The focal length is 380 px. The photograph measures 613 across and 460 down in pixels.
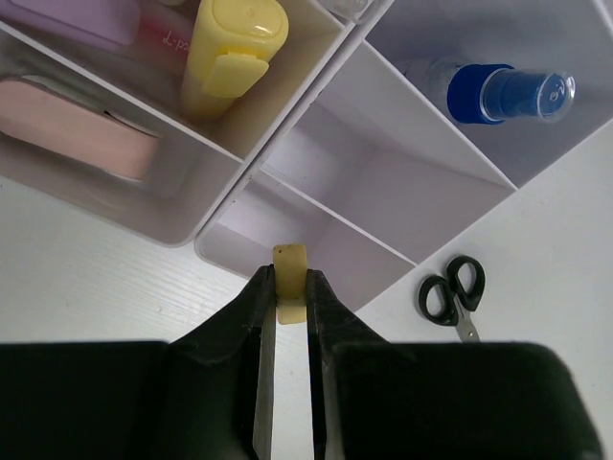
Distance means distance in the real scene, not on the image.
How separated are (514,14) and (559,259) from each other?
30.9cm

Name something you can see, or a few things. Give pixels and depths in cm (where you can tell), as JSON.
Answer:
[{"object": "pink-white eraser", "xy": [77, 125], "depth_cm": 15.2}, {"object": "blue-capped clear tube", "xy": [498, 91]}, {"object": "yellow highlighter", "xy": [235, 48], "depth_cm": 9.7}]

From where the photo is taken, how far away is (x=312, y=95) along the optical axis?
118 millimetres

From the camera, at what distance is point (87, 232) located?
0.206 m

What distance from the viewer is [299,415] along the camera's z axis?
0.312 m

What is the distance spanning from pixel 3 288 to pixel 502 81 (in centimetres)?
25.7

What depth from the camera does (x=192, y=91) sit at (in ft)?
0.456

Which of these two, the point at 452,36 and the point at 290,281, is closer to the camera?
the point at 290,281

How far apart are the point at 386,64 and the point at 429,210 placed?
0.294 feet

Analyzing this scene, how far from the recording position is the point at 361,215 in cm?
23.3

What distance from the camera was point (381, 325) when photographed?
30.9 centimetres

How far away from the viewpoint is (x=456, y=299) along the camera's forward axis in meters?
0.325

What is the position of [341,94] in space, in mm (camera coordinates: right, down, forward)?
(15, -66, 174)

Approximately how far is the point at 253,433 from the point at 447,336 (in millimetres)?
307

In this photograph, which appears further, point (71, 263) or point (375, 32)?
point (71, 263)

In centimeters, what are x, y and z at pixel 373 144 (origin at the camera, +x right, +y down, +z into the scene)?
(4.1, -5.9, 24.3)

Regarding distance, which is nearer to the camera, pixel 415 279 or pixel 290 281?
pixel 290 281

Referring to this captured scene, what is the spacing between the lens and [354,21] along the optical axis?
0.342 feet
